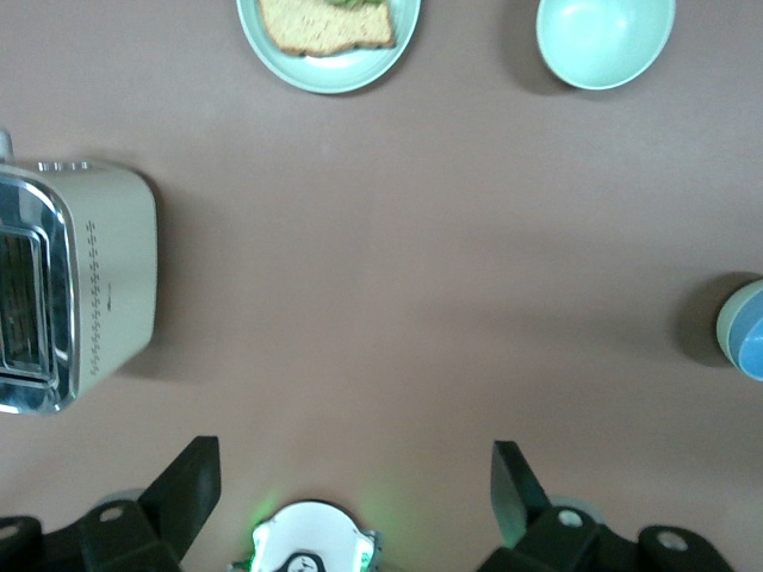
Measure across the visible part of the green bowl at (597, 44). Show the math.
Real span ≈ 12.5 cm
Edges: (539, 44), (664, 44)
Span in pixels = 664 − 539 = 125 px
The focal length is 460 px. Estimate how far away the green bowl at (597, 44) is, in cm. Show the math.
Distance from the camera = focal length × real span / span in pixels = 460 × 12.5 / 125 = 46.0 cm
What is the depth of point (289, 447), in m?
0.685
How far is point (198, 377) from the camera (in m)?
0.656
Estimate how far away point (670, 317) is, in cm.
60.9
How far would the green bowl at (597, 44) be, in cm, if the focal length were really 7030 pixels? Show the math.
Distance from the camera = focal length × real span / span in pixels = 7030 × 12.5 / 125 = 703.0 cm
